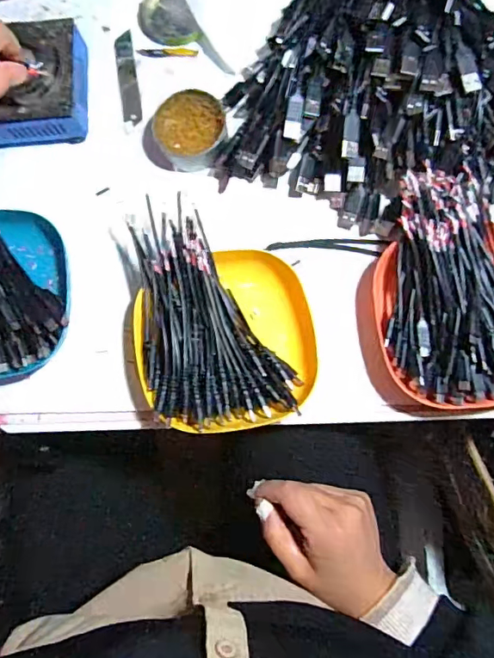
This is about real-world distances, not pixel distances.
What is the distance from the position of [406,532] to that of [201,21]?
652mm

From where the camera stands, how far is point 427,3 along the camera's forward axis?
380 mm

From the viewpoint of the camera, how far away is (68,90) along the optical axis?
1.416ft

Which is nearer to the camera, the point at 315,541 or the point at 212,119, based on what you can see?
the point at 315,541

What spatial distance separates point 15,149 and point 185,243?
19.0cm

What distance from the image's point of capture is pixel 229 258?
0.418m

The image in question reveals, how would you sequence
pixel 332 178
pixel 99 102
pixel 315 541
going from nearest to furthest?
pixel 315 541
pixel 332 178
pixel 99 102

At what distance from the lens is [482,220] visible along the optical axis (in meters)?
0.395

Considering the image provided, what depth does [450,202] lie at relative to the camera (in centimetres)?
39.1

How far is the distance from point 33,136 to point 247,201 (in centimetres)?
19.5

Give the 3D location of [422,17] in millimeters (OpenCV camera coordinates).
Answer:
(130, -232, 378)

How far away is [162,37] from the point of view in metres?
0.483

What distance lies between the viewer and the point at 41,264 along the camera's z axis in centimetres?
44.6

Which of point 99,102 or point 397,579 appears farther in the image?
point 99,102

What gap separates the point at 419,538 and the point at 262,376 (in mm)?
427

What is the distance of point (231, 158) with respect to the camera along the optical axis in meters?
0.434

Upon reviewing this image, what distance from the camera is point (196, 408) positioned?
1.259ft

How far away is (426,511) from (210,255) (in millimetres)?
484

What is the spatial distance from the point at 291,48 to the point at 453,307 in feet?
0.803

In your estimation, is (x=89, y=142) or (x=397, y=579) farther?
(x=89, y=142)

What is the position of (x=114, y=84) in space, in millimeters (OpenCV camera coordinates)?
(-123, -228, 474)

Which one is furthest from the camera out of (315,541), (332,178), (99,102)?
(99,102)

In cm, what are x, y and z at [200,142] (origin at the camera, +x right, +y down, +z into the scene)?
(-4.1, -16.6, 45.1)
